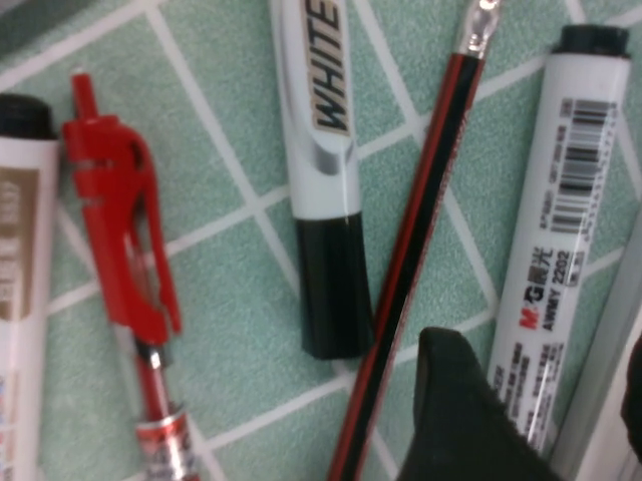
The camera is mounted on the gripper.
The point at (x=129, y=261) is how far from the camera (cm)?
It's about 12.1 cm away.

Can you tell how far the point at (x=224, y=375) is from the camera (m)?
Its depth is about 0.136 m.

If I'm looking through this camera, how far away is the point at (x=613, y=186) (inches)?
It's 5.0 in away.

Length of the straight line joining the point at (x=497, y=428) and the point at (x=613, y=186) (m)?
Straight line: 0.074 m.

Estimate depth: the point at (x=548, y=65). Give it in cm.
Somewhere near 11.9 cm.

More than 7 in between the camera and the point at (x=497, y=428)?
No.

